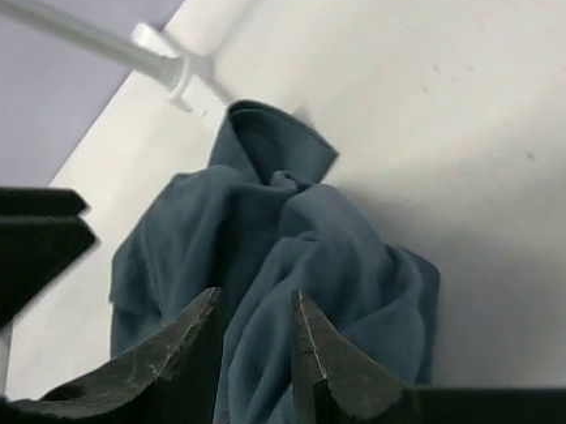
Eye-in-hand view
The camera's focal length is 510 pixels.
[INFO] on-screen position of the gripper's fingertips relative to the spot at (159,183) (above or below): below
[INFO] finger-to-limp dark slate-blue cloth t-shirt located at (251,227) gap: 4.3 inches
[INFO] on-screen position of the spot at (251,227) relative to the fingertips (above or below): above
